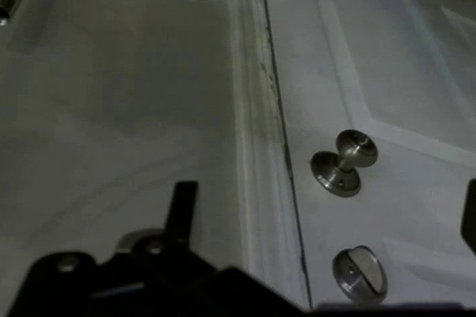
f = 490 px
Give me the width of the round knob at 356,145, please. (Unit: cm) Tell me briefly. Close to 4.7 centimeters.
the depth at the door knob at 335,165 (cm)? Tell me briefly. Its depth is about 59.8 centimeters.
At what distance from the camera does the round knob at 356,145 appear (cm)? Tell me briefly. About 57.0 centimeters.
